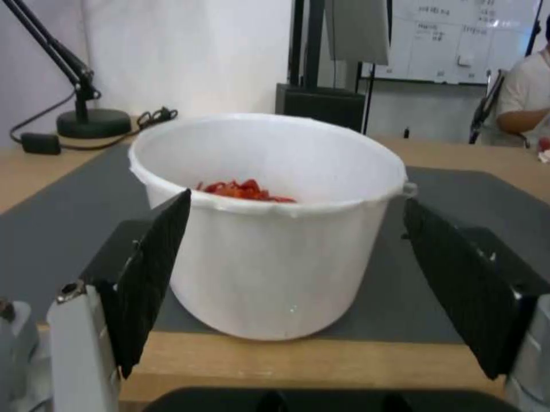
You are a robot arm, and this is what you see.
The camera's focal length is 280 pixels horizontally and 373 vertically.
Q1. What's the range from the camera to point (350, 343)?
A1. The camera is 21.9 cm from point (350, 343).

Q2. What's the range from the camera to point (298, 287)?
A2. The camera is 19.0 cm from point (298, 287).

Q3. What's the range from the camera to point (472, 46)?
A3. The camera is 253.6 cm from point (472, 46).

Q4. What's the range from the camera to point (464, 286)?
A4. The camera is 9.1 cm from point (464, 286).

